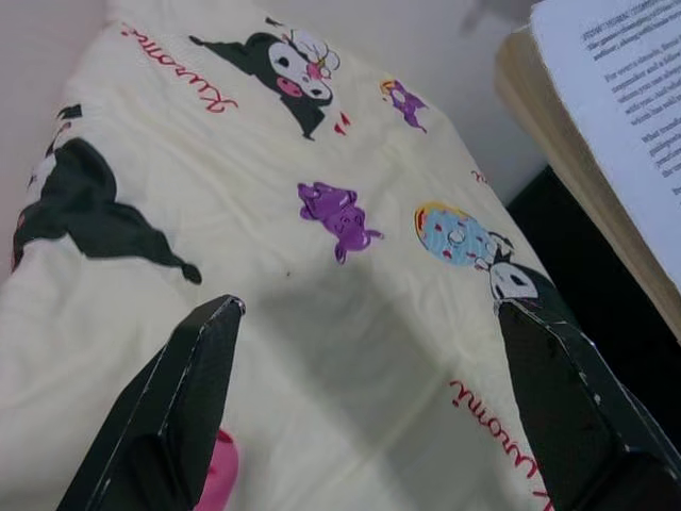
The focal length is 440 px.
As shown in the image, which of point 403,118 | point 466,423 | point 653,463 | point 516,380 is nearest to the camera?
point 653,463

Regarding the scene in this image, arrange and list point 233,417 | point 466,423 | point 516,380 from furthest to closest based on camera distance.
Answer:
1. point 466,423
2. point 233,417
3. point 516,380

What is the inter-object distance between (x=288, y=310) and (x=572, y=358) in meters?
0.30

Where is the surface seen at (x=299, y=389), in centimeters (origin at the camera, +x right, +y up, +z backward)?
(-3.3, -10.2, -31.9)

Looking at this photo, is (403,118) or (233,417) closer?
(233,417)

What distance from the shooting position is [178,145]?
16.95 inches

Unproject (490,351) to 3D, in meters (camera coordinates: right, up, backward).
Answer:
(0.160, -0.111, -0.474)

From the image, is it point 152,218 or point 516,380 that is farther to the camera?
point 152,218

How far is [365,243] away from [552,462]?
40.7 cm

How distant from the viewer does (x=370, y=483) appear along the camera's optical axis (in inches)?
11.93

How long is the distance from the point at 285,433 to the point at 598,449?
248mm

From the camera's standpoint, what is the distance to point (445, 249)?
56.8 centimetres

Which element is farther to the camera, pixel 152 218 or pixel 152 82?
pixel 152 82

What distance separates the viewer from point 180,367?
76 mm

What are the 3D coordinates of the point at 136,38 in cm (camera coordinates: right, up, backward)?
(-24.4, 24.8, -50.8)

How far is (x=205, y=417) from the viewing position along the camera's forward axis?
3.34 inches

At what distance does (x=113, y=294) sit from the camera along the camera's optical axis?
11.22 inches

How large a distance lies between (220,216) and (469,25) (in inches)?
27.66

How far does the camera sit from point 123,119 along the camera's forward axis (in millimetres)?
408

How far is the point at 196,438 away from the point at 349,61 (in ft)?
2.66

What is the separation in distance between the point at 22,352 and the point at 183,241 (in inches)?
5.72

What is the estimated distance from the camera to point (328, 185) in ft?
1.72

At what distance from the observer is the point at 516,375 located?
0.326 feet
